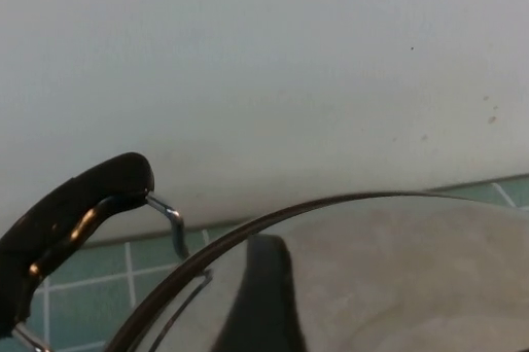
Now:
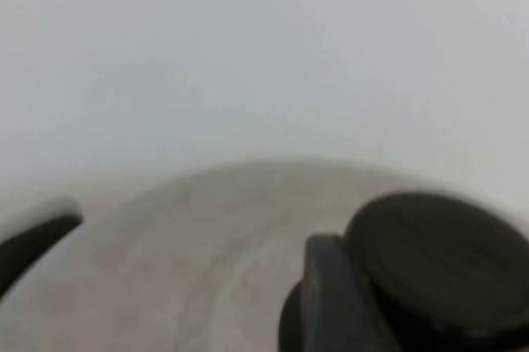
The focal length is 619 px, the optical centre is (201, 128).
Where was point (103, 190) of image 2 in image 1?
[222, 150]
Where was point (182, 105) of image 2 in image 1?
[306, 57]
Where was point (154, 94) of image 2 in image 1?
[278, 45]
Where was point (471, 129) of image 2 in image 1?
out of view
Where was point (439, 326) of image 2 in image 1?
moved
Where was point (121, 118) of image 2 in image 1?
[243, 73]
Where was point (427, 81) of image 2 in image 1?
out of view
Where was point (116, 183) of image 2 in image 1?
[235, 142]
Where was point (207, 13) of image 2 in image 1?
out of view
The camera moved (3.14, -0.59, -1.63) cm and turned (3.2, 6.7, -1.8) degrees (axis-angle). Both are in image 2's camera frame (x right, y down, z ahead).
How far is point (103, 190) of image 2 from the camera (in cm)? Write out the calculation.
Match in image 1: (222, 150)
Lens distortion: small
Corrected for the turn = (222, 150) rotated by (-3.2, -6.7, 1.8) degrees = (148, 184)
Shift in x = 148 - 103 = 45 px
Pixels from centre = 148 - 201 = -53 px
Depth = (focal length * move right - pixels from centre * move ahead) / shift = (619 * 3.14 - (-53) * (-1.63)) / 45 = (1943.66 - 86.39) / 45 = 1857.27 / 45 = 41.3 cm
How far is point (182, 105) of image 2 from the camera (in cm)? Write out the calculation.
Match in image 1: (306, 57)
Lens distortion: small
Corrected for the turn = (306, 57) rotated by (-3.2, -6.7, 1.8) degrees = (234, 95)
Shift in x = 234 - 182 = 52 px
Pixels from centre = 234 - 201 = 33 px
Depth = (focal length * move right - pixels from centre * move ahead) / shift = (619 * 3.14 - 33 * (-1.63)) / 52 = (1943.66 - (-53.79)) / 52 = 1997.45 / 52 = 38.4 cm
